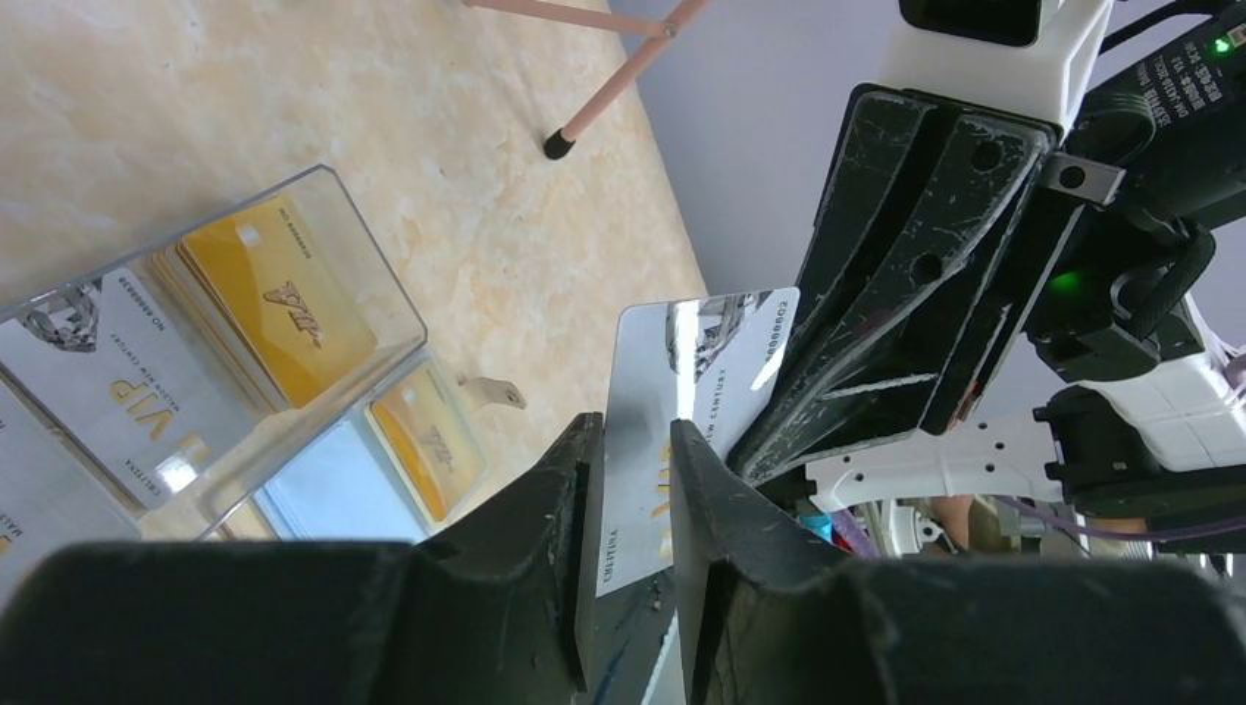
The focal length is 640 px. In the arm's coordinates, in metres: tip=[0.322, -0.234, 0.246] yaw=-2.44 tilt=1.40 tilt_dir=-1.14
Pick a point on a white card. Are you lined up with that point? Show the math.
White card: at (97, 356)
Going straight down, the gripper lands at: (173, 504)
Offset right in the image: about -0.041 m
Offset up in the image: about 0.050 m
Image right, in the arm's axes = (cos(yaw), sin(yaw)) = (cos(-2.44), sin(-2.44)) = (-0.764, -0.645)
Image up, in the arm's axes = (-sin(yaw), cos(yaw)) = (0.645, -0.764)
Move = offset right * image right + offset up * image up = -0.041 * (-0.764, -0.645) + 0.050 * (0.645, -0.764) = (0.064, -0.012) m
Goal = tip + move = (0.322, -0.234) + (0.064, -0.012) = (0.386, -0.246) m
Length of the move = sqrt(0.064^2 + (-0.012)^2) = 0.065 m
Lined up (within 0.02 m)? 0.065 >= 0.02, so no
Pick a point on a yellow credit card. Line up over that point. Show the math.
Yellow credit card: at (253, 256)
Going straight down, the gripper lands at: (173, 504)
Offset right in the image: about -0.009 m, after correcting for the viewing angle (in raw pixels, the point is right of the landing spot)
Offset up in the image: about 0.103 m
Image right, in the arm's axes = (cos(yaw), sin(yaw)) = (cos(-2.44), sin(-2.44)) = (-0.764, -0.645)
Image up, in the arm's axes = (-sin(yaw), cos(yaw)) = (0.645, -0.764)
Move = offset right * image right + offset up * image up = -0.009 * (-0.764, -0.645) + 0.103 * (0.645, -0.764) = (0.073, -0.073) m
Goal = tip + move = (0.322, -0.234) + (0.073, -0.073) = (0.395, -0.307) m
Length of the move = sqrt(0.073^2 + (-0.073)^2) = 0.103 m
Already lined up (within 0.02 m)? 0.103 >= 0.02, so no
